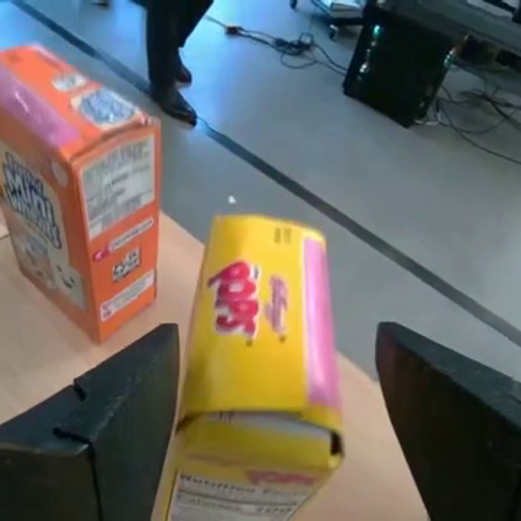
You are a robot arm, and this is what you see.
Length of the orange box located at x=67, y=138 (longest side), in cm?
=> About 14 cm.
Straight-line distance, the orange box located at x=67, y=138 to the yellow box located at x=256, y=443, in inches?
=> About 5 in.
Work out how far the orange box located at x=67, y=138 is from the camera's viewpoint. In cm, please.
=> About 17 cm.
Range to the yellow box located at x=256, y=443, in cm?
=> About 10 cm.
